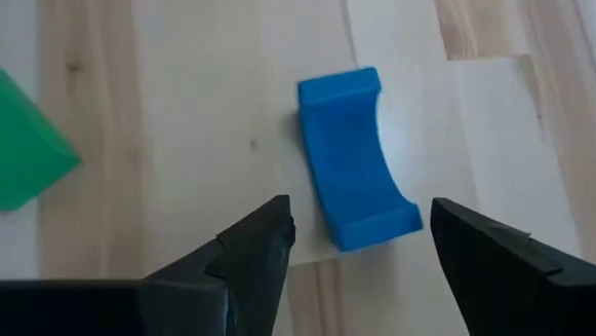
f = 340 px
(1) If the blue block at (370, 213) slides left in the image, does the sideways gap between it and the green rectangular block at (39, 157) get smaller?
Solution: yes
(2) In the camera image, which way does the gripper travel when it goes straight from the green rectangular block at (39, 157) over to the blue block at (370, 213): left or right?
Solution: right
